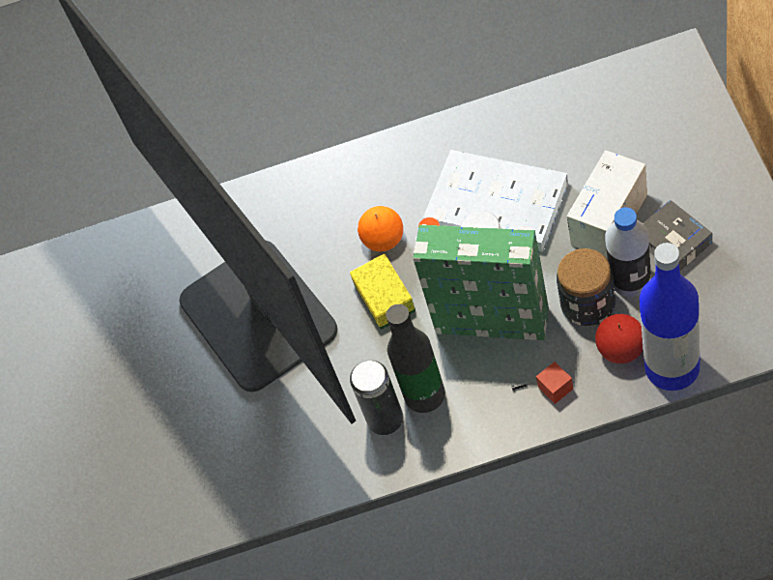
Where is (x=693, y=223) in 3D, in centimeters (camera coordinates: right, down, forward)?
(44.3, -9.6, 233.8)

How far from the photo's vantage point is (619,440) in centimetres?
297.8

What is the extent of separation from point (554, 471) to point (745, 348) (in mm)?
781

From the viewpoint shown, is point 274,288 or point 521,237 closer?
point 274,288

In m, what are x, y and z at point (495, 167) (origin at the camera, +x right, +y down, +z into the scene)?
(0.164, -0.185, 2.448)

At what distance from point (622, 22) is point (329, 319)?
1.380 m

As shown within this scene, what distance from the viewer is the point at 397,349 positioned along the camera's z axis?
7.080ft

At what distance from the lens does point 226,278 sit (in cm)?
245.3

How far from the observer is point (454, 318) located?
2.302 metres

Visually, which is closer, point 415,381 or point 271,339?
point 415,381

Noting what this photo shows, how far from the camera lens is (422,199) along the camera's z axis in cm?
247.6

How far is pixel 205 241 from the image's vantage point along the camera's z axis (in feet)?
8.226

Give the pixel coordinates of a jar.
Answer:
(586,287)

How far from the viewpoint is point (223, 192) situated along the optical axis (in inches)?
75.60

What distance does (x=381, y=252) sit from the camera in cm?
244.0

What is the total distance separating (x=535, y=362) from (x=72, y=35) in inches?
72.42

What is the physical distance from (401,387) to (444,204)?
1.078ft

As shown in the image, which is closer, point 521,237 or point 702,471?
point 521,237
